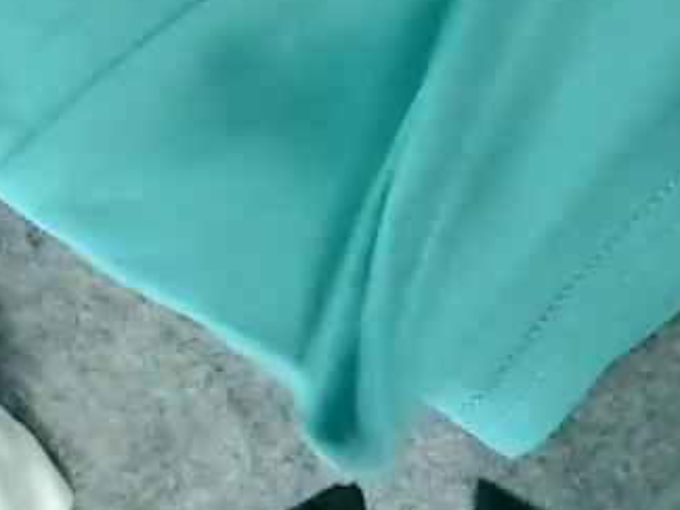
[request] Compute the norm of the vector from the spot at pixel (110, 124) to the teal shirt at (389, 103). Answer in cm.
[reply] 4 cm
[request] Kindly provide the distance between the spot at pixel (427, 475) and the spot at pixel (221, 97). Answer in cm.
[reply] 9 cm
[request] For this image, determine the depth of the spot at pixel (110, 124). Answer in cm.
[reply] 16 cm
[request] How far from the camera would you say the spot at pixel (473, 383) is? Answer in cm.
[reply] 17 cm
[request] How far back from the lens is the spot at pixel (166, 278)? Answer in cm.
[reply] 17 cm
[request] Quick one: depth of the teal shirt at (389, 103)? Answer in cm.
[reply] 16 cm
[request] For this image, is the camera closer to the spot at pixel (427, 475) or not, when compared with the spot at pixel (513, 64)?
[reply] No
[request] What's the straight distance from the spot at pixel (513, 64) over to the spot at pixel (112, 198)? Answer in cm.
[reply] 7 cm
